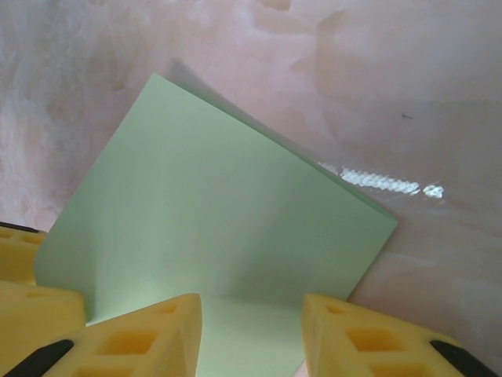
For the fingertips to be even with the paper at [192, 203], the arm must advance 0.9 inches.
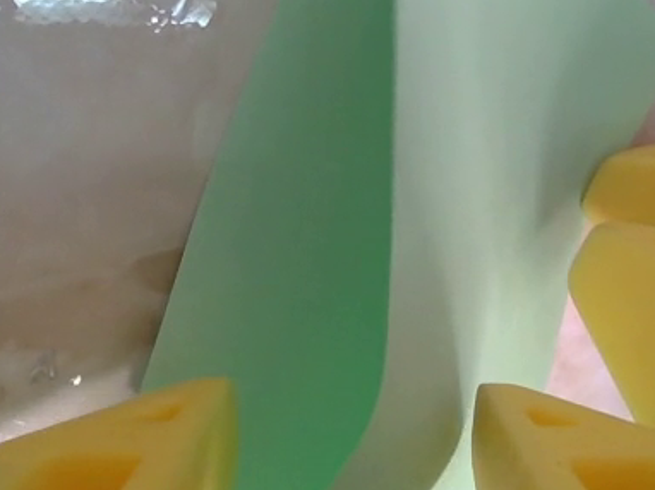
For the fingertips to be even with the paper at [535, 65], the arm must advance 2.3 inches.
